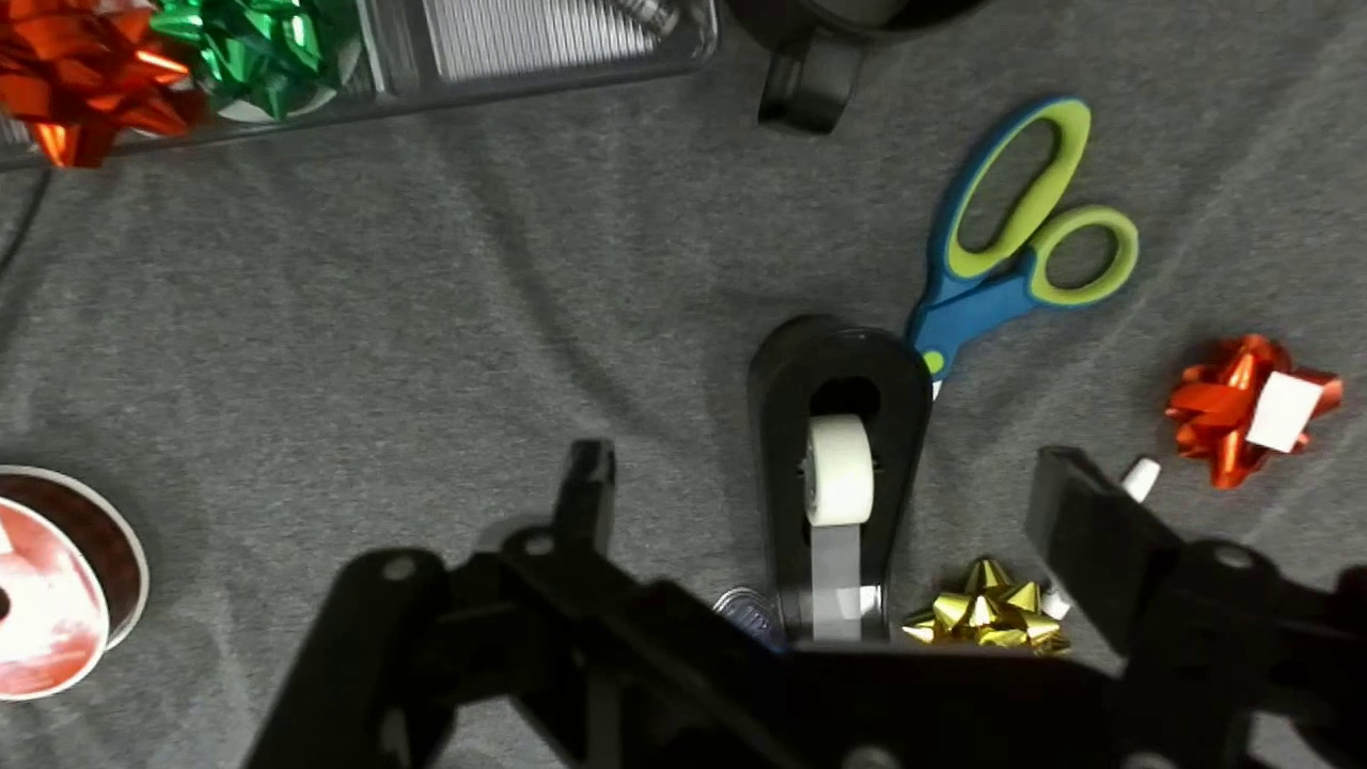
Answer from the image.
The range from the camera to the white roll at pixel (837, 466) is 28.4 centimeters.
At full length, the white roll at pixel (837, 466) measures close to 4.1 centimeters.
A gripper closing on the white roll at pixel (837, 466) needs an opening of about 2.5 centimeters.
